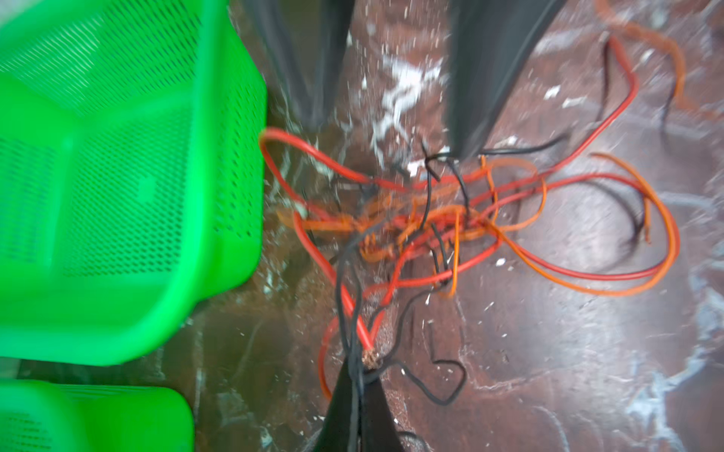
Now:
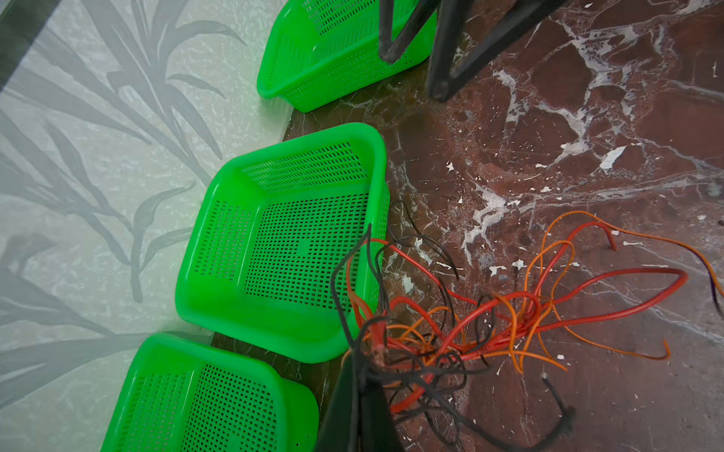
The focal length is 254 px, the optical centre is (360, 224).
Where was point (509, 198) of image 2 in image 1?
[427, 67]
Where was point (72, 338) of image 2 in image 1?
out of view
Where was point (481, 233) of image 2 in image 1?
[394, 122]
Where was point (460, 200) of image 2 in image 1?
[364, 82]
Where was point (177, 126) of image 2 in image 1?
out of view
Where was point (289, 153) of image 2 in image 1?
[68, 18]
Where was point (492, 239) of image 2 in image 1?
[408, 128]
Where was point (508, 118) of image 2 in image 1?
out of view
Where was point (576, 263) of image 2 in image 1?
[512, 138]
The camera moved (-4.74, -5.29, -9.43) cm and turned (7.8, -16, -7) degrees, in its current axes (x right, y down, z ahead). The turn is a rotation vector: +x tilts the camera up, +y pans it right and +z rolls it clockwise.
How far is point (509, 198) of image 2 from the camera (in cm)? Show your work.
Match in image 1: (427, 67)
Lens distortion: small, but non-square pixels can throw off triangulation
Depth ≈ 29.1 cm
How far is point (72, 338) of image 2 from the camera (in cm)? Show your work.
Match in image 1: out of view, so can't triangulate
Depth ≈ 37.1 cm
